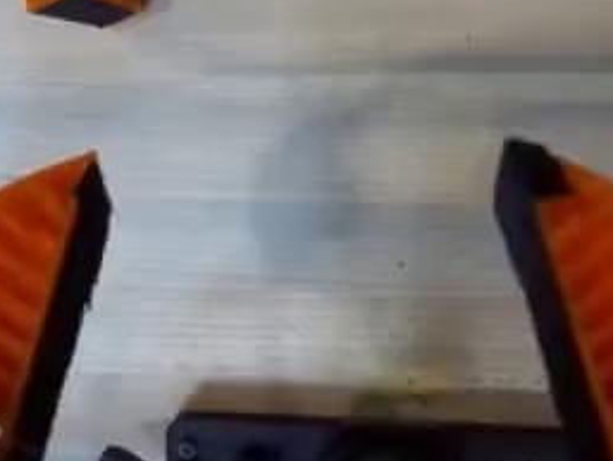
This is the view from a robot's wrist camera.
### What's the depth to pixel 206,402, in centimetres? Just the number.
41.1

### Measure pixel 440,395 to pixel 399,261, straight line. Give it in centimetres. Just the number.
6.3

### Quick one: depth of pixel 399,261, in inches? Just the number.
15.4

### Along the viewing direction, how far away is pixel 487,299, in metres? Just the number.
0.390

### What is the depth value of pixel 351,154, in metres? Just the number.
0.386

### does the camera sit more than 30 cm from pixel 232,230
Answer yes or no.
Yes

